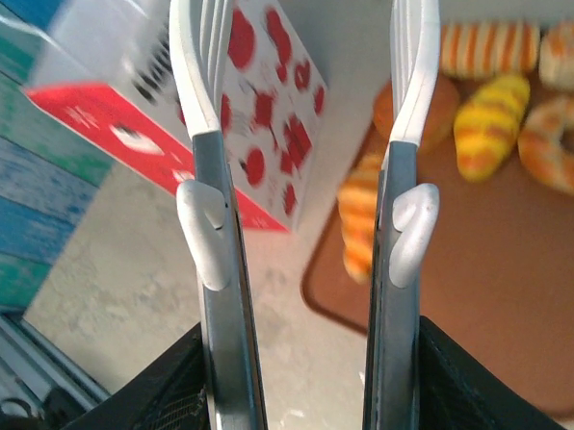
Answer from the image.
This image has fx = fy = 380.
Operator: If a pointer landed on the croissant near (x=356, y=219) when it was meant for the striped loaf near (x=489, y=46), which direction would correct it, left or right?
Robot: right
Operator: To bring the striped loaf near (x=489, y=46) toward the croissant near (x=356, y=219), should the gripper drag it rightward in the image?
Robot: no
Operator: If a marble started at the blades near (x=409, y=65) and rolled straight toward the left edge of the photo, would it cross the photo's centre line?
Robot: yes
